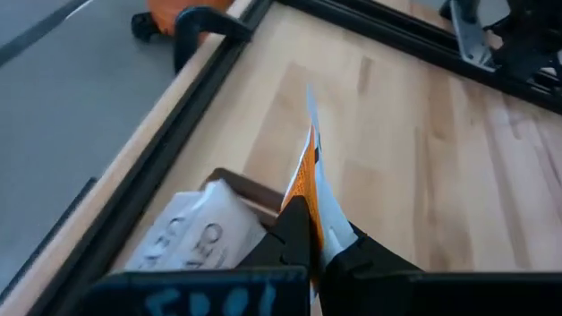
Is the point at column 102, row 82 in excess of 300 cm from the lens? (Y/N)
N
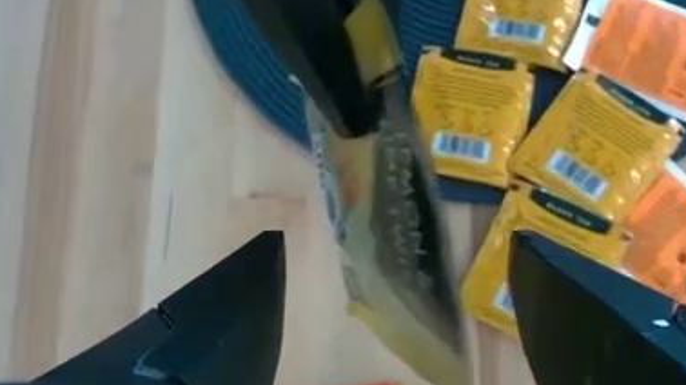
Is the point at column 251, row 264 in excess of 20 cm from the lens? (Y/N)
N
